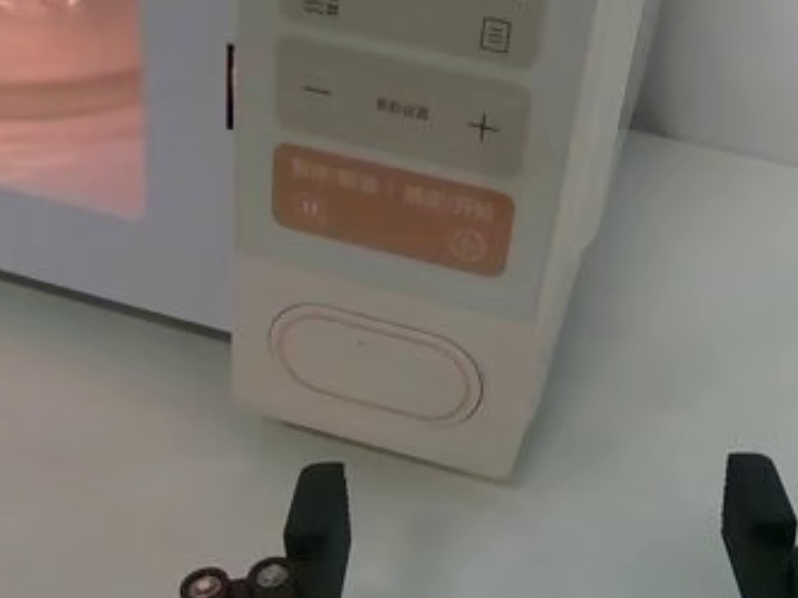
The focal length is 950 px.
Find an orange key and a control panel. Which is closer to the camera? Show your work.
Orange key: pixel (395, 222), depth ≈ 22.4 cm
Control panel: pixel (419, 22), depth ≈ 20.1 cm
Compare the depths: 20.1 < 22.4
Answer: control panel
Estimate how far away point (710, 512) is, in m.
0.271
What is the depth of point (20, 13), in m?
0.410
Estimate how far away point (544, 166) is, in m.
0.210
